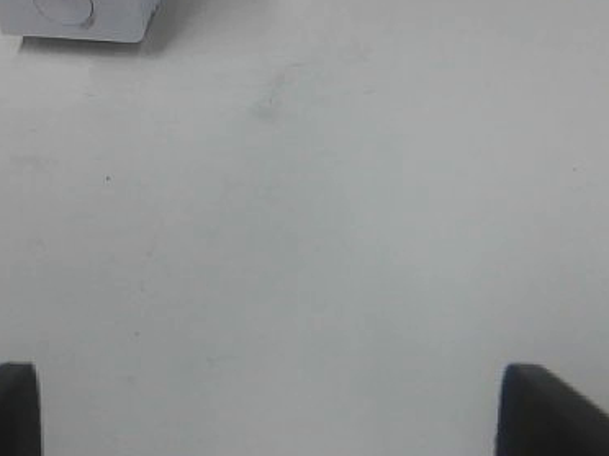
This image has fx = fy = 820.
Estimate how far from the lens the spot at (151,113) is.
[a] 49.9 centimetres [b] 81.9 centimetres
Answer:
a
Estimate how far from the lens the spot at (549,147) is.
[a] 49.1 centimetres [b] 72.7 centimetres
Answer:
a
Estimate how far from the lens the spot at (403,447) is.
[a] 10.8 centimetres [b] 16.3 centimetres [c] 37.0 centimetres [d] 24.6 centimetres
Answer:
c
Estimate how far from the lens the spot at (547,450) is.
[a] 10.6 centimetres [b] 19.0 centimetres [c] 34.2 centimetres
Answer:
a
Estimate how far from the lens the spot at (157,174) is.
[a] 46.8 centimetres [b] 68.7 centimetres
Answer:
a
